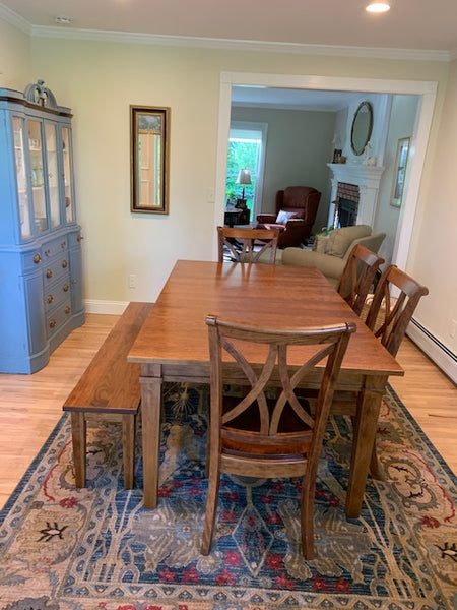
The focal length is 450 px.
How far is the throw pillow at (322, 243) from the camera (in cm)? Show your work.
Edge pixels: (323, 235), (319, 252)
Actual span ≈ 16.4 cm
Span in pixels = sqrt((323 - 319)^2 + (252 - 235)^2) = 17 px
Distance = focal length * actual span / span in pixels = 450 * 16.4 / 17 = 434.1 cm
